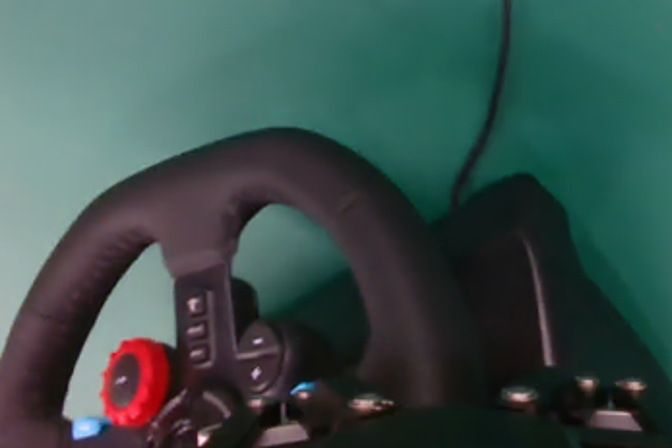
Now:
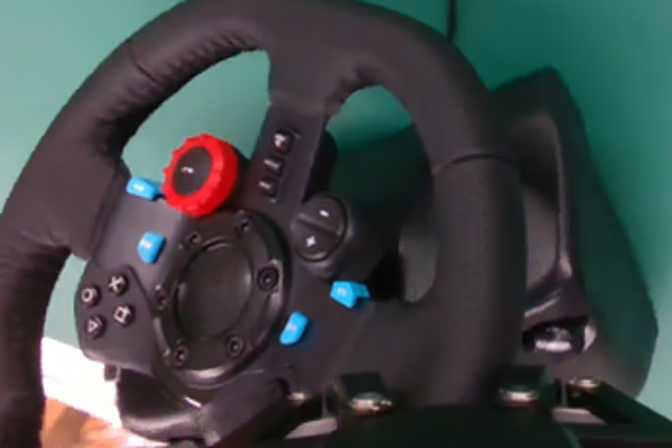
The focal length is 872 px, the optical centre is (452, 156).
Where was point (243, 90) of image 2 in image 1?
[295, 231]
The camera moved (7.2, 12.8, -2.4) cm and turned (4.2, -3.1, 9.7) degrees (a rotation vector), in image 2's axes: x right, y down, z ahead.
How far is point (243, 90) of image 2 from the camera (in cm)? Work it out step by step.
Same point in image 1: (295, 231)
Lens distortion: small
Corrected for the turn = (295, 231) rotated by (-4.2, 3.1, -9.7) degrees = (362, 316)
Parallax in y = 316 - 90 = 226 px
Pixels from centre = 316 - 156 = 160 px
Depth = (focal length * move down - pixels from centre * move ahead) / parallax = (872 * 12.8 - 160 * (-2.4)) / 226 = (11161.6 - (-384)) / 226 = 11545.6 / 226 = 51.1 cm
